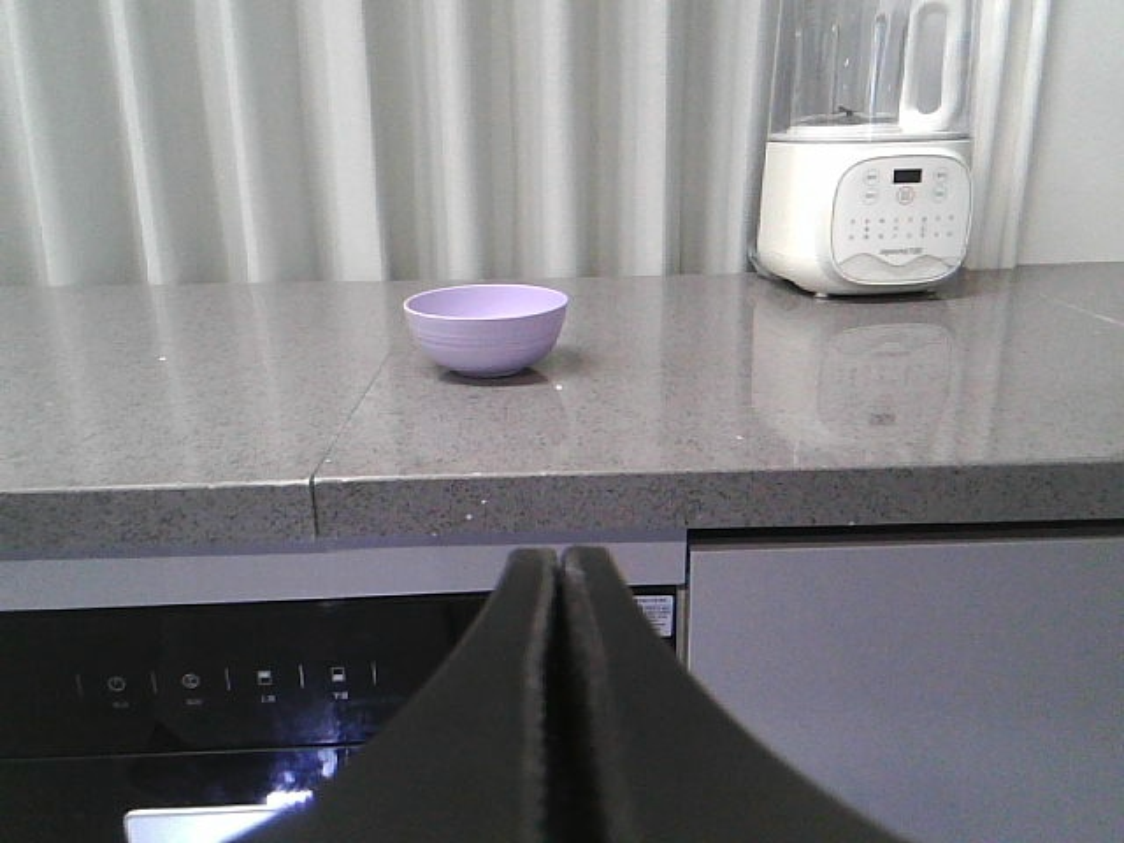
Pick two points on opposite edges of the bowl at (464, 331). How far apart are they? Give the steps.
True span ~ 11.5 cm
Edge pixels: (411, 331), (559, 331)
Apparent span = 559 - 411 = 148 px
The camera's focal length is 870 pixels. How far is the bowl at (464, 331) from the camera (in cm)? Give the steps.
Distance = focal length * true span / apparent span = 870 * 11.5 / 148 = 67.6 cm
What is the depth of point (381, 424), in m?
0.604
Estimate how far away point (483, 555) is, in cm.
54.9
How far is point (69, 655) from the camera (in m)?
0.563
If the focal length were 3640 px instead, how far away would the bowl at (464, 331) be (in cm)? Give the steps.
Distance = focal length * true span / apparent span = 3640 * 11.5 / 148 = 282.8 cm
